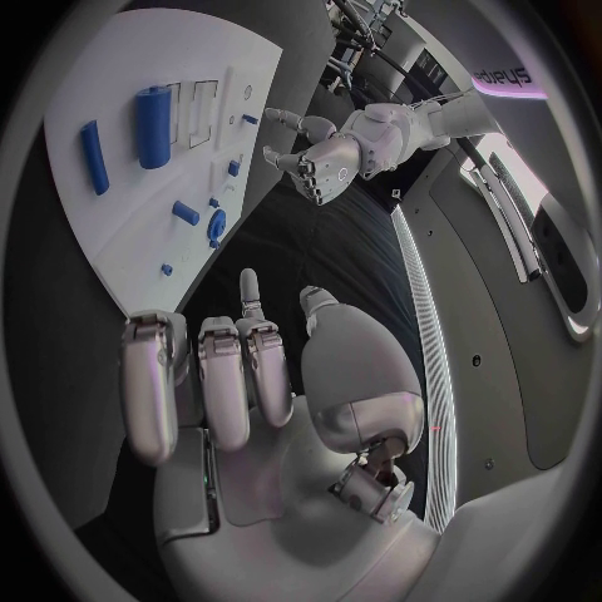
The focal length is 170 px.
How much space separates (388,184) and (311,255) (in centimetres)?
251.7

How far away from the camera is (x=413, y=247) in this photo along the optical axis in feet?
6.79

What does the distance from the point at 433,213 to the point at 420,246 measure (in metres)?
0.50

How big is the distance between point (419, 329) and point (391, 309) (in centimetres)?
51.8

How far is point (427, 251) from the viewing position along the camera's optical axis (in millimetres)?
1848

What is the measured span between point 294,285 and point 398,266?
1.57 meters

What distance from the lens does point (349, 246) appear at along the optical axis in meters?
1.55

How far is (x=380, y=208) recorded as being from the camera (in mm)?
2548

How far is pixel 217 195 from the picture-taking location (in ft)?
0.98

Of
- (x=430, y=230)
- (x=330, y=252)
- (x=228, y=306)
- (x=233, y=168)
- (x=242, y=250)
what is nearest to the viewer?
(x=233, y=168)

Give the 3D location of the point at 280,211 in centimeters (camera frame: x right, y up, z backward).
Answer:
(-13.5, 59.3, -132.9)

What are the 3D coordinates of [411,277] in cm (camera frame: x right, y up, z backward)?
(151.1, 23.7, -190.7)

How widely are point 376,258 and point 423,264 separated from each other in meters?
0.81

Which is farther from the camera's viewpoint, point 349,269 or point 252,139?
point 349,269

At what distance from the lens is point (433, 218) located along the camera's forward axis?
187.8 centimetres

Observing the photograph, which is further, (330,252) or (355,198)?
(355,198)

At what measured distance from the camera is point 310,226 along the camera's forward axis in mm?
1408

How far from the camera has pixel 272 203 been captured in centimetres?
133.3

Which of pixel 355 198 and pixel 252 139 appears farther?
pixel 355 198

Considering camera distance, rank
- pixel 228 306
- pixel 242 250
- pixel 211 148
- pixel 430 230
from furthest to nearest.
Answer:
pixel 430 230 → pixel 242 250 → pixel 228 306 → pixel 211 148

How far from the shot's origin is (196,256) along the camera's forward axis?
31.9cm

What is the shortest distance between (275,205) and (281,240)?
0.34 metres

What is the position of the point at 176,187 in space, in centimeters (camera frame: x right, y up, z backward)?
(-15.7, 11.8, -16.9)
